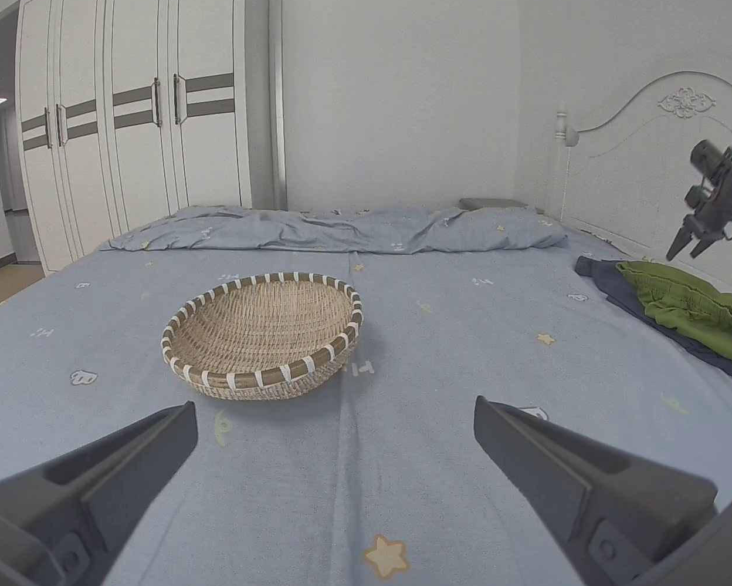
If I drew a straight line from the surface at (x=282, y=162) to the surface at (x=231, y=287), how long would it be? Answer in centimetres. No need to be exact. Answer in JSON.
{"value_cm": 149}
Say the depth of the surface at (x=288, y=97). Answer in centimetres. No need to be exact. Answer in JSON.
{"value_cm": 156}
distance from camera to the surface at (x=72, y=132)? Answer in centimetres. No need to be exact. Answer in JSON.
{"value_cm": 104}
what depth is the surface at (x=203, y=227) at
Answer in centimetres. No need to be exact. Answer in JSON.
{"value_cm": 91}
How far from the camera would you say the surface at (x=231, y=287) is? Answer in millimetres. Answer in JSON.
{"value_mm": 488}
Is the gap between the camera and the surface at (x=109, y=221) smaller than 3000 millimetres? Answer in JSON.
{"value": true}
